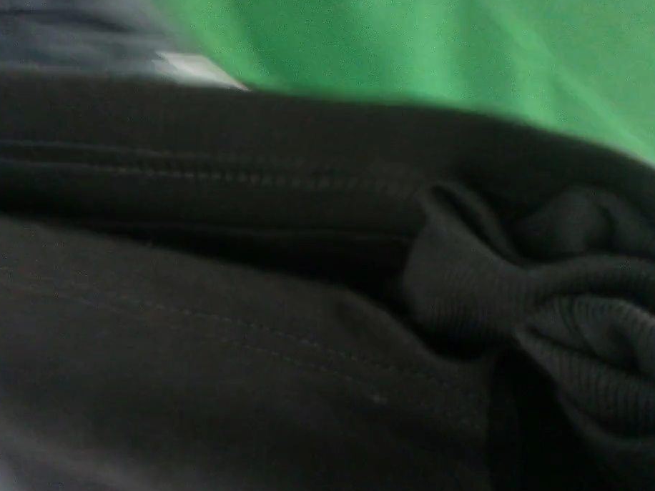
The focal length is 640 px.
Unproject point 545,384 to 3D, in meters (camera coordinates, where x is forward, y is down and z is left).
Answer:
(0.105, 0.023, -0.035)

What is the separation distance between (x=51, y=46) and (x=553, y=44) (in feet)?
1.021

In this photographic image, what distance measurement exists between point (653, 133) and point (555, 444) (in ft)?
1.570

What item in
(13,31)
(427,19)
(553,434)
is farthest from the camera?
(427,19)

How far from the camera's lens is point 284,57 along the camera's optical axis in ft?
1.418

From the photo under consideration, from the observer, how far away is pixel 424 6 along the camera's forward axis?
16.06 inches

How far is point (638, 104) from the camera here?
1.559 ft

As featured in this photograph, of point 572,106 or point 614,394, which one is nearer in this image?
point 614,394

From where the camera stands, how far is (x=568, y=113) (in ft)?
1.579

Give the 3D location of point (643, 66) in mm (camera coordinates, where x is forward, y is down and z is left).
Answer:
(448, -124, -219)

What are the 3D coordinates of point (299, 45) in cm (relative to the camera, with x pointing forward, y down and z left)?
(42.6, -13.2, 1.8)

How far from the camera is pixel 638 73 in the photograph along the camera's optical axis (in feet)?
1.489

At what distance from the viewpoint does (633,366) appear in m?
0.103

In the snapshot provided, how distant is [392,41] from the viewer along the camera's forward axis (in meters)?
0.424

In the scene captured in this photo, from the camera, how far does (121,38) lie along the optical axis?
0.326 meters

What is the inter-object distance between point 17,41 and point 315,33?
0.189m

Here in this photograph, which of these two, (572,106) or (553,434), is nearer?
(553,434)

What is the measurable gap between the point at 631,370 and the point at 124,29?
298 mm

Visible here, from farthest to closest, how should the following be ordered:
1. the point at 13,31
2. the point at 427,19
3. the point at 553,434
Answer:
the point at 427,19 > the point at 13,31 > the point at 553,434

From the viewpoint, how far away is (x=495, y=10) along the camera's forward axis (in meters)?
0.413

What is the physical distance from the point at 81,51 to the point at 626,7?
1.079 ft

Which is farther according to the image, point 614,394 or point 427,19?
point 427,19

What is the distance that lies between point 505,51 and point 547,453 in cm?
39.4
